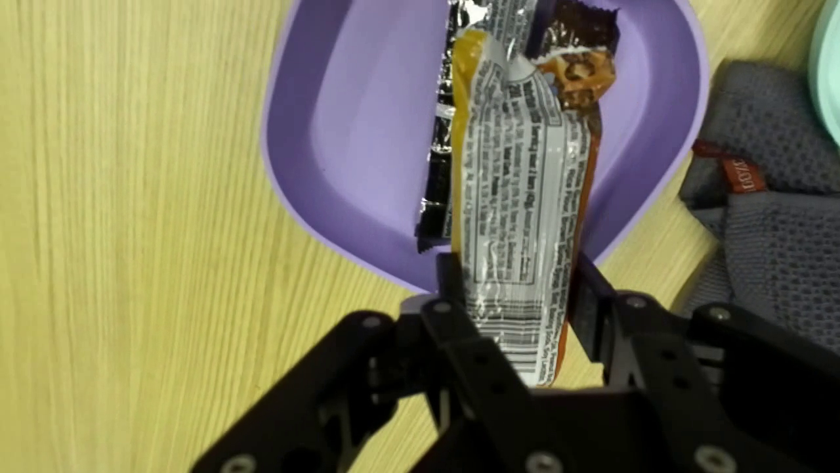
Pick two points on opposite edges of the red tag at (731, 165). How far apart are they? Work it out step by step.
True size ≈ 3.3 cm
Endpoints: (707, 141), (757, 191)
Size in pixels = √((757 - 707)² + (191 - 141)²) = 71 px
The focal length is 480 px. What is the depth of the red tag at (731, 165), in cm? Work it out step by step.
Distance = focal length · true size / size in pixels = 480 · 3.3 / 71 = 22.3 cm
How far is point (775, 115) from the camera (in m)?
0.218
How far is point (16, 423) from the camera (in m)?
0.427
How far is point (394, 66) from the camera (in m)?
0.240
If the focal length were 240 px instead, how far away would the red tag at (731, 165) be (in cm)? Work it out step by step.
Distance = focal length · true size / size in pixels = 240 · 3.3 / 71 = 11.2 cm
